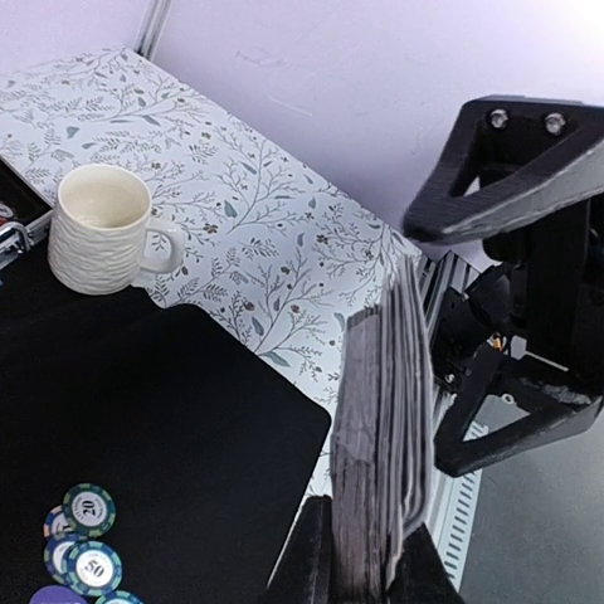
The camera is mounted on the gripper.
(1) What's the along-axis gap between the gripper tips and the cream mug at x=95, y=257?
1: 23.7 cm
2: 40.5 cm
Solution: 1
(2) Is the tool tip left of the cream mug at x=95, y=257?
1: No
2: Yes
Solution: 1
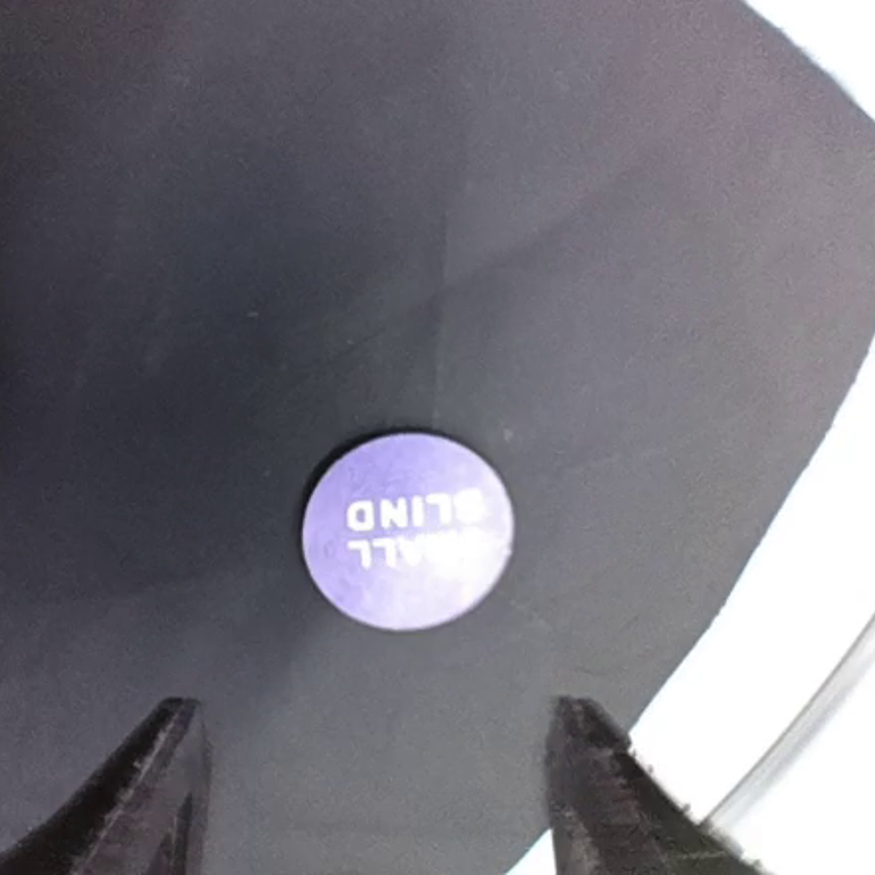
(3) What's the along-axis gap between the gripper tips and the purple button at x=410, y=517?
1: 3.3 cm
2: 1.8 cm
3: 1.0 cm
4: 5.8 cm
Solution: 4
